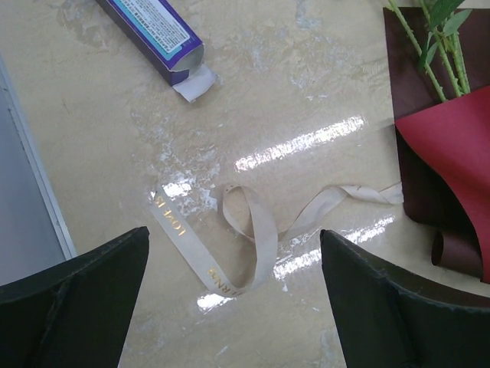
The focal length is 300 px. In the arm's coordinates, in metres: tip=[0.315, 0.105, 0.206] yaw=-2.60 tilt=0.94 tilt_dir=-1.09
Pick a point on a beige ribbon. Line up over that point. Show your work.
Beige ribbon: pixel (164, 210)
Spot straight below the gripper: (226, 224)
Offset right in the picture ≈ -0.069 m
Offset up in the picture ≈ 0.015 m
Picture right, in the arm's axes = (cos(yaw), sin(yaw)) = (cos(-2.60), sin(-2.60)) = (-0.857, -0.516)
Picture up, in the arm's axes = (-sin(yaw), cos(yaw)) = (0.516, -0.857)
Move = offset right · picture right + offset up · picture up = -0.069 · (-0.857, -0.516) + 0.015 · (0.516, -0.857) = (0.067, 0.023) m
Goal = tip + move = (0.315, 0.105) + (0.067, 0.023) = (0.382, 0.128) m
Distance to move = √(0.067² + 0.023²) = 0.071 m
Lined up before the move (within 0.02 m)? 0.071 ≥ 0.02, so no
